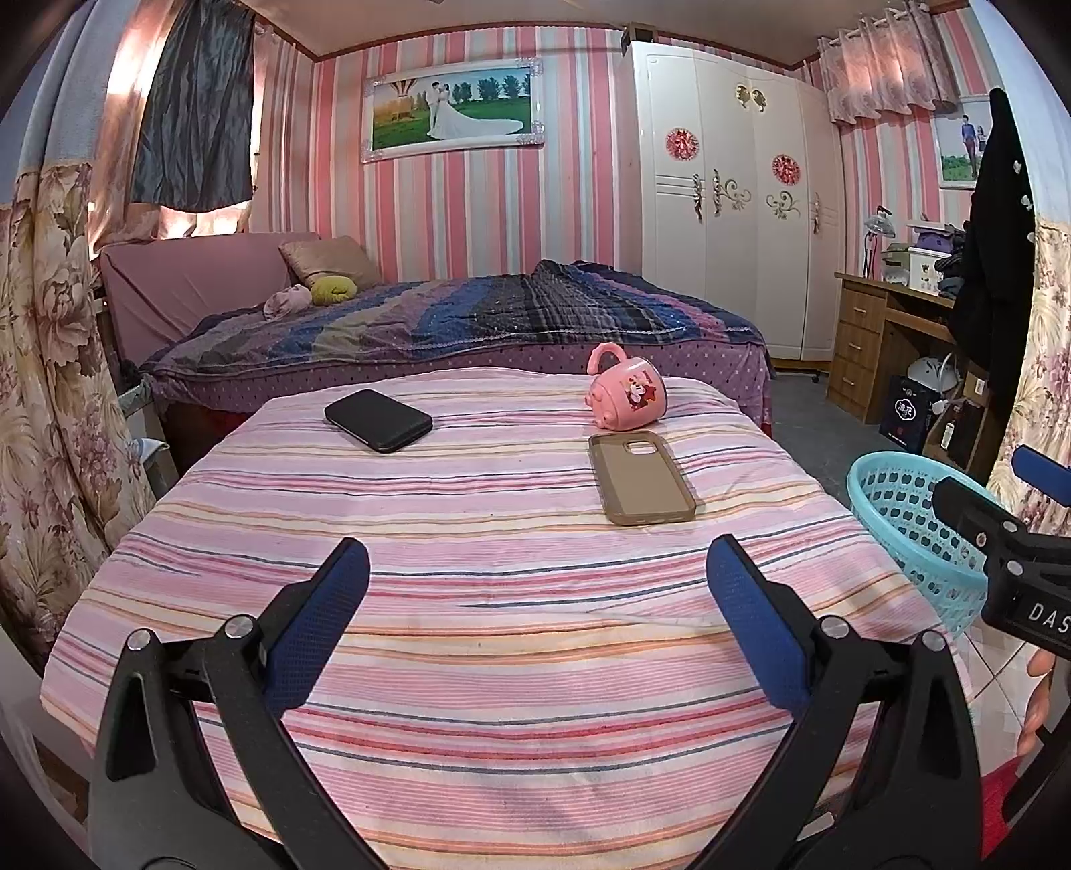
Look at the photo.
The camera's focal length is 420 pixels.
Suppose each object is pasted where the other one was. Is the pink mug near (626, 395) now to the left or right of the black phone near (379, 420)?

Left

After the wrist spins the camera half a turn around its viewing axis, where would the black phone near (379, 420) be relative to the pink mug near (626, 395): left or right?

Right

